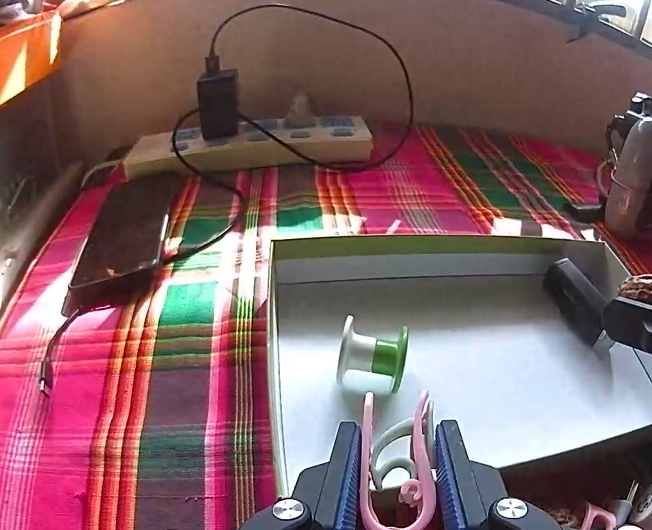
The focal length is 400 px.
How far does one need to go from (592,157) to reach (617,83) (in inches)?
5.37

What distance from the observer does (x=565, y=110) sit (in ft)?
1.578

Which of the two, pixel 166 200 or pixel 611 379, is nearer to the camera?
pixel 611 379

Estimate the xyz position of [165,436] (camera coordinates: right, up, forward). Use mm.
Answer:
(-84, -80, 173)

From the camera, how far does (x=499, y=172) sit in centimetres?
40.5

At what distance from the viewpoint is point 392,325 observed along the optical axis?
0.226m

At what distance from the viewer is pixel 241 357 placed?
21.0 centimetres

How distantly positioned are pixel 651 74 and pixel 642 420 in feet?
1.937

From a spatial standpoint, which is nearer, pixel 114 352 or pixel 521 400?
pixel 521 400

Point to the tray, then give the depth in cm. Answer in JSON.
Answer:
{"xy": [525, 409], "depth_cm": 18.0}

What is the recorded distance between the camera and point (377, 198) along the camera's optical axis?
33.9 centimetres

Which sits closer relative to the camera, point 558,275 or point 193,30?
point 558,275

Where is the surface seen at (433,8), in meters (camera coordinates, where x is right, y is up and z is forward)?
(0.111, 0.323, 0.399)

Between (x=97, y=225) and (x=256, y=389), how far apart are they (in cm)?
21.6

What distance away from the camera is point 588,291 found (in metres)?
0.213

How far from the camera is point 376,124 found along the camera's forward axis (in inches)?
19.19

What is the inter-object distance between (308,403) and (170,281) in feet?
0.443

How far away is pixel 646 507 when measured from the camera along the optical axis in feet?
0.373
